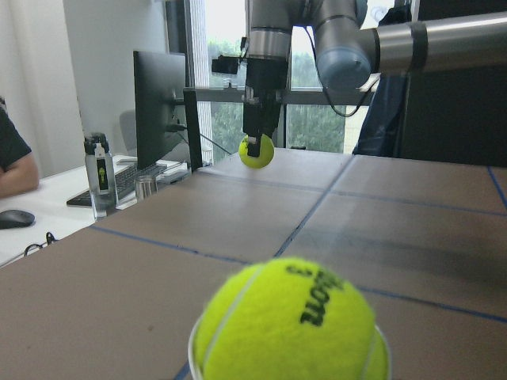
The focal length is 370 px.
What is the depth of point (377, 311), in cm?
49.1
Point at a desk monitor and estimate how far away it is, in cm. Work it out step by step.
Location: (159, 71)
Edges: (159, 53), (159, 158)
Span in pixels = 158 − 53 = 105 px
Physical span ≈ 30.9 cm
Depth = focal length × physical span ÷ span in pixels = 370 × 30.9 ÷ 105 = 108.9 cm
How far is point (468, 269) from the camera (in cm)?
58.5
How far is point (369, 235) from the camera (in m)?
0.704
